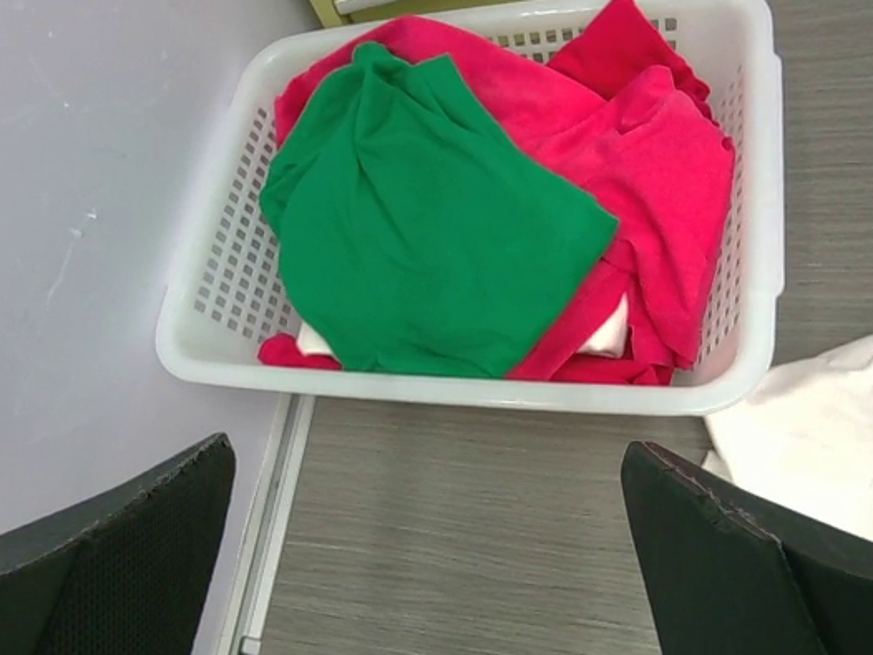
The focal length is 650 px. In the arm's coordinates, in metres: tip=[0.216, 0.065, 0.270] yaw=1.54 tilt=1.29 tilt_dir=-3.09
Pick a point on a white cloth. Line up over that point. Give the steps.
White cloth: at (857, 435)
Going straight down, the gripper lands at: (568, 564)
Gap right in the picture ≈ 0.155 m
Gap up in the picture ≈ 0.053 m
Picture right, in the arm's axes = (cos(yaw), sin(yaw)) = (cos(1.54), sin(1.54)) = (0.031, 1.000)
Picture up, in the arm's axes = (-sin(yaw), cos(yaw)) = (-1.000, 0.031)
Move = gap right × picture right + gap up × picture up = 0.155 × (0.031, 1.000) + 0.053 × (-1.000, 0.031) = (-0.048, 0.157) m
Goal = tip + move = (0.216, 0.065) + (-0.048, 0.157) = (0.168, 0.222) m
Length of the move = √((-0.048)² + 0.157²) = 0.164 m
Lined up before moving (within 0.02 m)? 0.164 ≥ 0.02, so no
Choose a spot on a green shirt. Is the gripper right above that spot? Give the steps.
Green shirt: at (437, 249)
Going straight down, the gripper lands at: (568, 564)
Gap right in the picture ≈ -0.047 m
Gap up in the picture ≈ 0.160 m
Picture right, in the arm's axes = (cos(yaw), sin(yaw)) = (cos(1.54), sin(1.54)) = (0.031, 1.000)
Picture up, in the arm's axes = (-sin(yaw), cos(yaw)) = (-1.000, 0.031)
Move = gap right × picture right + gap up × picture up = -0.047 × (0.031, 1.000) + 0.160 × (-1.000, 0.031) = (-0.161, -0.042) m
Goal = tip + move = (0.216, 0.065) + (-0.161, -0.042) = (0.055, 0.023) m
Length of the move = √((-0.161)² + (-0.042)²) = 0.166 m
Lined up (within 0.02 m)? 0.166 ≥ 0.02, so no
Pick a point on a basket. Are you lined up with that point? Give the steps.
Basket: at (226, 299)
Going straight down, the gripper lands at: (568, 564)
Gap right in the picture ≈ -0.206 m
Gap up in the picture ≈ 0.174 m
Picture right, in the arm's axes = (cos(yaw), sin(yaw)) = (cos(1.54), sin(1.54)) = (0.031, 1.000)
Picture up, in the arm's axes = (-sin(yaw), cos(yaw)) = (-1.000, 0.031)
Move = gap right × picture right + gap up × picture up = -0.206 × (0.031, 1.000) + 0.174 × (-1.000, 0.031) = (-0.180, -0.201) m
Goal = tip + move = (0.216, 0.065) + (-0.180, -0.201) = (0.036, -0.136) m
Length of the move = √((-0.180)² + (-0.201)²) = 0.270 m
Lined up (within 0.02 m)? 0.270 ≥ 0.02, so no
